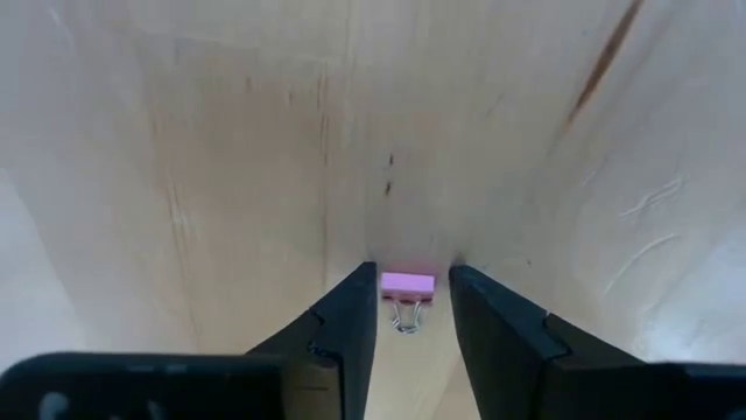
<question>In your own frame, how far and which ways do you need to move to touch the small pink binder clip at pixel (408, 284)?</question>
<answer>Left: 0.1 cm, down: 0.0 cm, back: 0.2 cm.</answer>
